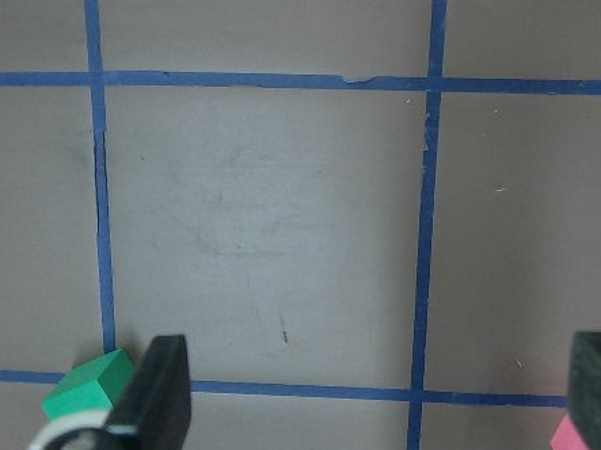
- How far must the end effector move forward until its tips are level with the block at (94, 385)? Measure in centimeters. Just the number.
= 26.2
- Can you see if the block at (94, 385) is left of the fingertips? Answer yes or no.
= yes
